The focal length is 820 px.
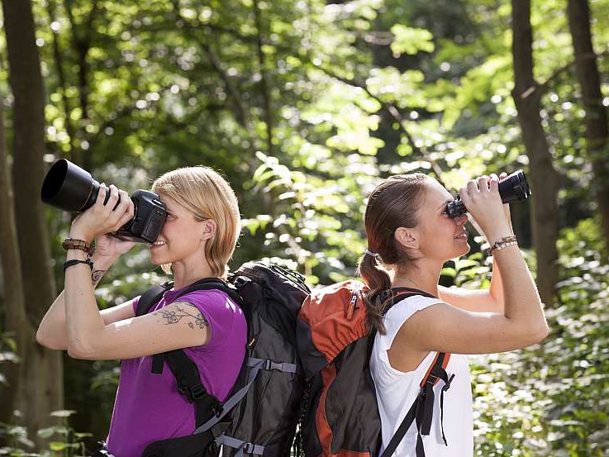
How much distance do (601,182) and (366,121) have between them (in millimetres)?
4553

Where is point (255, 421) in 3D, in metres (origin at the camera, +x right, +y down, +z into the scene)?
(-0.14, 0.55, 2.34)

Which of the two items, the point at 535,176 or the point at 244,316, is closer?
the point at 244,316

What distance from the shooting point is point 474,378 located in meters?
4.23

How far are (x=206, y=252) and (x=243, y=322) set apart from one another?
0.28 meters

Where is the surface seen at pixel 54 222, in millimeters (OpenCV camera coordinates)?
(-3162, -73, 10471)

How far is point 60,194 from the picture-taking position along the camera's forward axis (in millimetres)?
2310

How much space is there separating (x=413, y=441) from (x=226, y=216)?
881mm

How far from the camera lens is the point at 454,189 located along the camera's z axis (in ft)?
17.6

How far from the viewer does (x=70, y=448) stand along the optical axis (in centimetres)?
542

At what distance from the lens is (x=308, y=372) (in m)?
2.32

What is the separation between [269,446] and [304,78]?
815 cm

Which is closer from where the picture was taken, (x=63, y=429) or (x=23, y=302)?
(x=63, y=429)

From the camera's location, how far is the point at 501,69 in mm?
11401

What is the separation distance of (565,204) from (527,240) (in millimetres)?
1192

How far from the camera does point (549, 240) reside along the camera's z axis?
6523 millimetres

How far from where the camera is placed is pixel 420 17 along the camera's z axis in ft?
58.9

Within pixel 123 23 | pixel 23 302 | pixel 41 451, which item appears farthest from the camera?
pixel 123 23

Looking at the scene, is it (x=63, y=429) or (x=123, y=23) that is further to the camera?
(x=123, y=23)

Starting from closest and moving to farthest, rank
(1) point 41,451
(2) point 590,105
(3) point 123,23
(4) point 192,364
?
(4) point 192,364, (1) point 41,451, (2) point 590,105, (3) point 123,23

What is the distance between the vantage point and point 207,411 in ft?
7.50

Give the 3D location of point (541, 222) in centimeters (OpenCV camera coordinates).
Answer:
(189, -5, 655)

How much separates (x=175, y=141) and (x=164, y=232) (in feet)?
31.9
